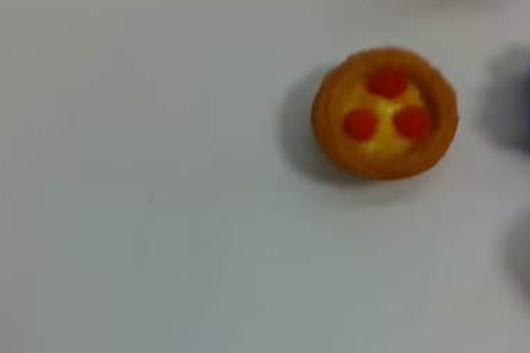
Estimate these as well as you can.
<question>I'm about to grab the small toy tart at (x=385, y=109). How wide is it?
A) 2.8 centimetres B) 1.8 centimetres C) 4.5 centimetres D) 7.1 centimetres</question>
<answer>D</answer>
